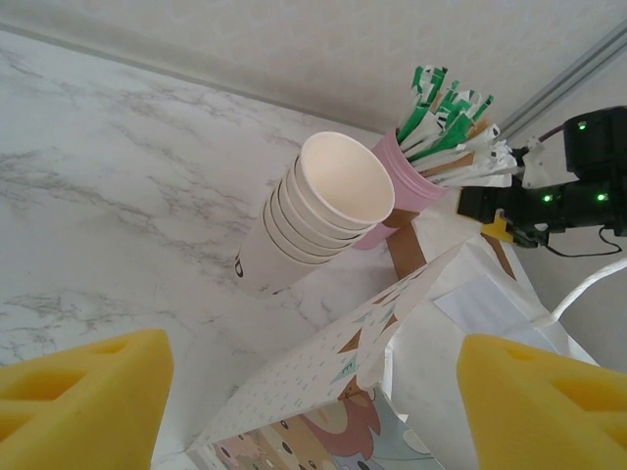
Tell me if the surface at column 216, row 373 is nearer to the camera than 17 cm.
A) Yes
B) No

B)

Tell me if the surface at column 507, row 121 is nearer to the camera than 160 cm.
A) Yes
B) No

A)

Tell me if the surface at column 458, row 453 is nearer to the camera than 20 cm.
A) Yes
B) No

A)

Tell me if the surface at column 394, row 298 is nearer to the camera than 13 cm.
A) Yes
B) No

B)

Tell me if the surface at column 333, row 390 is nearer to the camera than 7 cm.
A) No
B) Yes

A)

